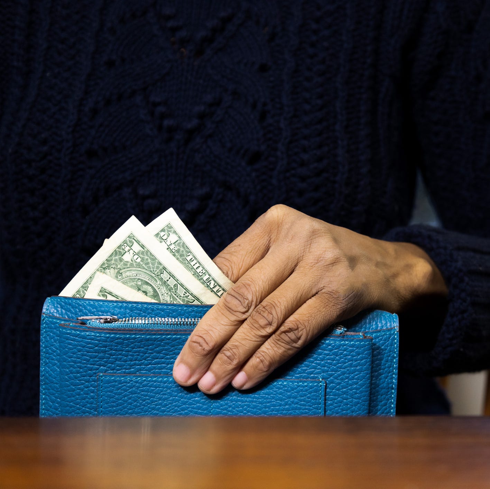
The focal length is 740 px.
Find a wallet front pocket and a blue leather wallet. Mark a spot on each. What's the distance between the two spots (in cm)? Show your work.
Wallet front pocket: pixel (205, 405), depth ~ 42.9 cm
Blue leather wallet: pixel (153, 342), depth ~ 43.2 cm
Offset across the image ~ 4.7 cm
Depth offset = 43.2 - 42.9 = 0.3 cm
Straight-line distance = sqrt(offset across the image**2 + depth offset**2) = sqrt(4.7**2 + 0.3**2) = 4.7 cm
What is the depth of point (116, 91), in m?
0.57
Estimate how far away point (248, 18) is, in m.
0.59
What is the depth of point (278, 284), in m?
0.46
